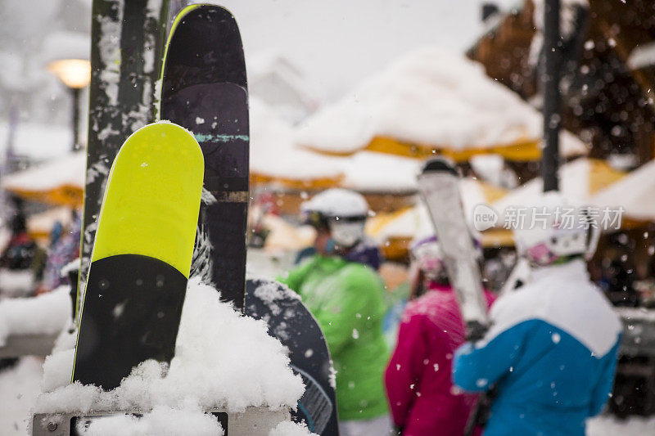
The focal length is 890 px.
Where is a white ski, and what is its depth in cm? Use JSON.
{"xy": [455, 242], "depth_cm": 255.6}
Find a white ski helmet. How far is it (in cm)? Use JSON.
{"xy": [556, 231], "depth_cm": 288.1}
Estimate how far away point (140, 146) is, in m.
1.600
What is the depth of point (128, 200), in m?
1.604
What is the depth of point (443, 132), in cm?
417.6
